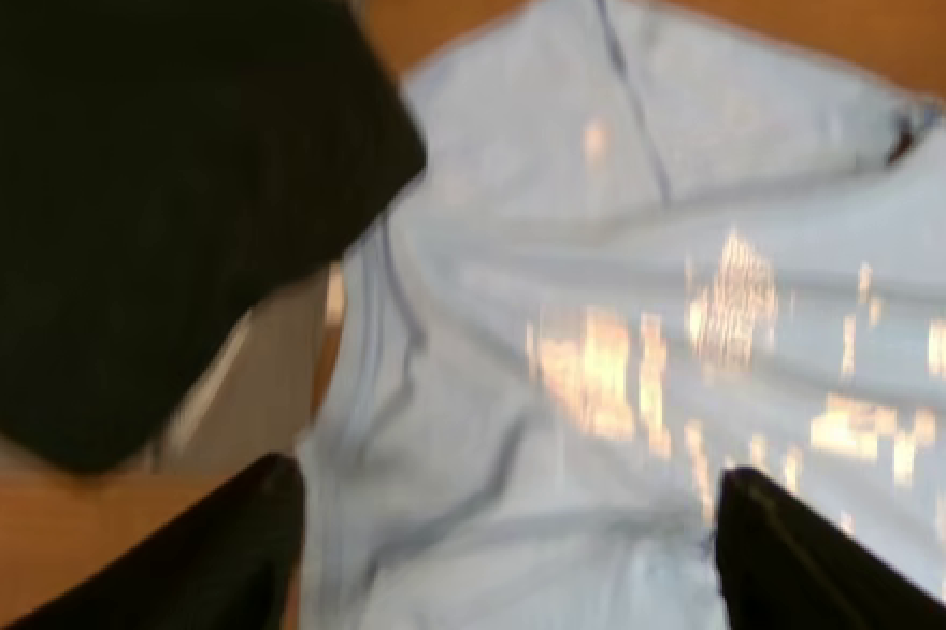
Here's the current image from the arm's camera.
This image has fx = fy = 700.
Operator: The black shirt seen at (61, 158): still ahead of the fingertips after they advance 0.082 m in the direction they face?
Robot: yes
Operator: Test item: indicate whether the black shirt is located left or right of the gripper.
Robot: left
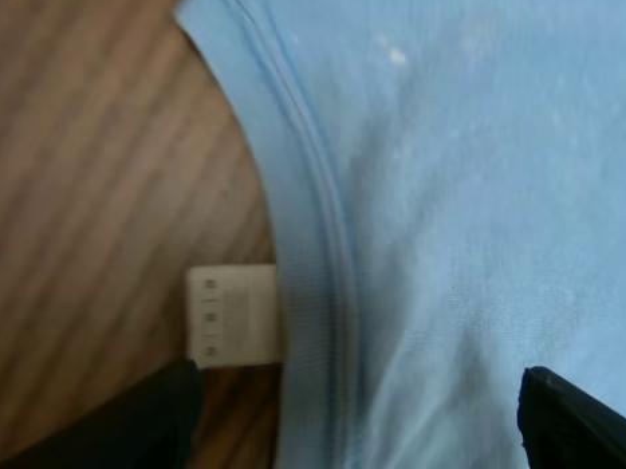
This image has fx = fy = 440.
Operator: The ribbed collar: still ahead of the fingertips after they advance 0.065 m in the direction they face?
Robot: no
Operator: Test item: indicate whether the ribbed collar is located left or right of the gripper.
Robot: left
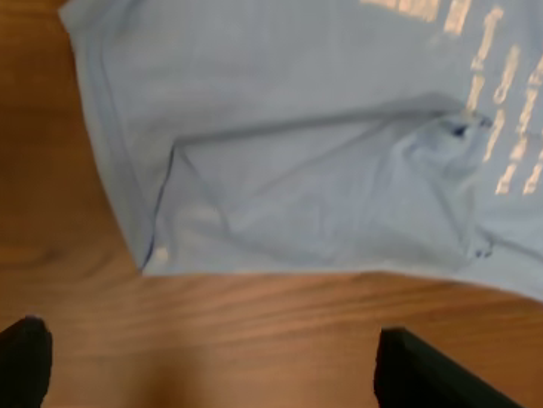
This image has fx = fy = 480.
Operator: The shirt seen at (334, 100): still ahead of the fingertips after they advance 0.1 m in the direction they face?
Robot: yes
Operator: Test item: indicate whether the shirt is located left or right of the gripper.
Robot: right
